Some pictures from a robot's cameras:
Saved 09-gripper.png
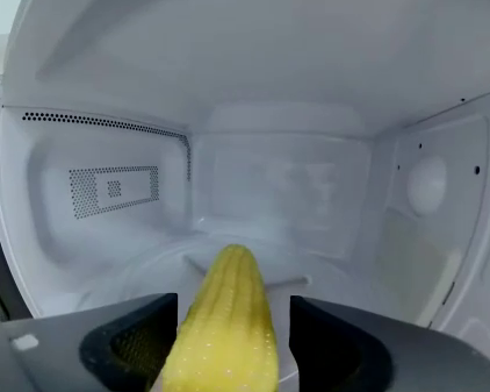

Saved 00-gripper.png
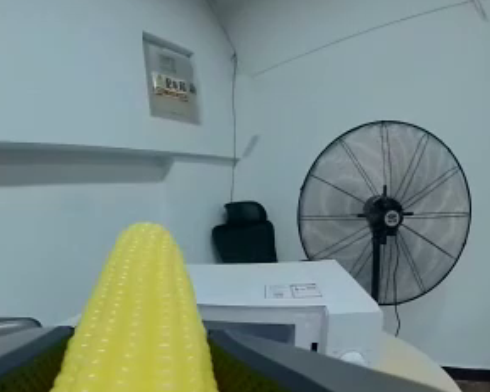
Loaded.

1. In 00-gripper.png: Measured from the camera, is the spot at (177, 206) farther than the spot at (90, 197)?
Yes.
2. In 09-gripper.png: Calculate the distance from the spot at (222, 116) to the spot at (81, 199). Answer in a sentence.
Going straight from the spot at (222, 116) to the spot at (81, 199) covers 20.7 cm.
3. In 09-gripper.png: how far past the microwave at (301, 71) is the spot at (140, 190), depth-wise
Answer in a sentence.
Taking the microwave at (301, 71) as the reference, the spot at (140, 190) is farther away by 11.1 cm.
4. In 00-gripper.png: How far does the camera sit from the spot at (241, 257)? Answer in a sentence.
Relative to the camera, the spot at (241, 257) sits at a depth of 169.9 cm.
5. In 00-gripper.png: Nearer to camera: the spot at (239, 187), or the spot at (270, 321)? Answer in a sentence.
Comparing how far the spot at (239, 187) and the spot at (270, 321) are from the camera, the nearer is the spot at (270, 321).
